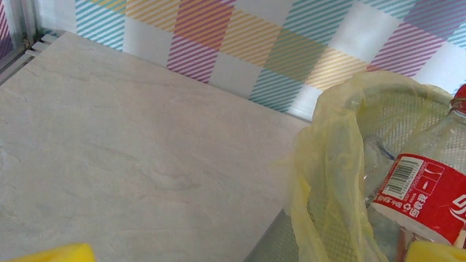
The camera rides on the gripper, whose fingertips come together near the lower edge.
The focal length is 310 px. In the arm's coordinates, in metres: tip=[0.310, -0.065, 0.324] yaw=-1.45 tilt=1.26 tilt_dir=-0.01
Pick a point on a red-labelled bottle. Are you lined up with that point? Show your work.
Red-labelled bottle: at (430, 196)
Where the gripper would land if lowered straight down: below the picture
Gap right in the picture ≈ 0.155 m
Gap up in the picture ≈ 0.085 m
Picture right, in the arm's axes = (cos(yaw), sin(yaw)) = (cos(-1.45), sin(-1.45)) = (0.121, -0.993)
Picture up, in the arm's axes = (-sin(yaw), cos(yaw)) = (0.993, 0.121)
Move = gap right × picture right + gap up × picture up = 0.155 × (0.121, -0.993) + 0.085 × (0.993, 0.121) = (0.103, -0.144) m
Goal = tip + move = (0.310, -0.065) + (0.103, -0.144) = (0.413, -0.209) m
Length of the move = √(0.103² + (-0.144)²) = 0.177 m
Lined up (within 0.02 m)? 0.177 ≥ 0.02, so no
